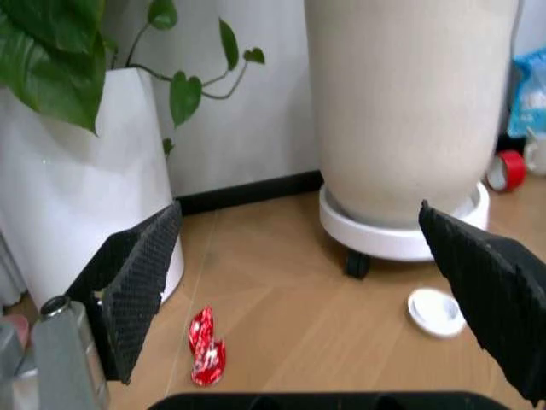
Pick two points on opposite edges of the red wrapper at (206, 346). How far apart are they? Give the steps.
True size ≈ 6.3 cm
Edges: (190, 347), (224, 345)
Size in the image = √((224 − 190)² + (347 − 345)²) = 34 px
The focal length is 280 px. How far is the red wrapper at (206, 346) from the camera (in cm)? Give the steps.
Distance = focal length × true size ÷ size in the image = 280 × 6.3 ÷ 34 = 51.9 cm
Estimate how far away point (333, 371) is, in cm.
48.3
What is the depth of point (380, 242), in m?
0.592
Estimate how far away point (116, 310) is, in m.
0.073
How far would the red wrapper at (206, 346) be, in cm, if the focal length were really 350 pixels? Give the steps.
Distance = focal length × true size ÷ size in the image = 350 × 6.3 ÷ 34 = 64.9 cm
